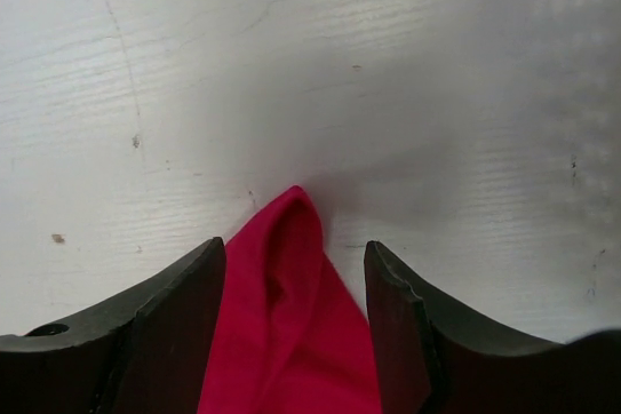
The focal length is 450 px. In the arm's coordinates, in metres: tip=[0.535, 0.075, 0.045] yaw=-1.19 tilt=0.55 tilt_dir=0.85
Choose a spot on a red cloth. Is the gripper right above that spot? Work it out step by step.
Red cloth: pixel (291, 401)
Going straight down, the gripper lands at: (309, 228)
Error right in the image ~ -0.010 m
Error up in the image ~ -0.094 m
Image right, in the arm's axes = (cos(yaw), sin(yaw)) = (cos(-1.19), sin(-1.19)) = (0.372, -0.928)
Image up, in the arm's axes = (-sin(yaw), cos(yaw)) = (0.928, 0.372)
Move = error right * image right + error up * image up = -0.010 * (0.372, -0.928) + (-0.094) * (0.928, 0.372) = (-0.091, -0.026) m
Goal = tip + move = (0.535, 0.075) + (-0.091, -0.026) = (0.444, 0.049) m
Distance to move = sqrt((-0.091)**2 + (-0.026)**2) = 0.095 m
Lined up (within 0.02 m)? 0.095 >= 0.02, so no
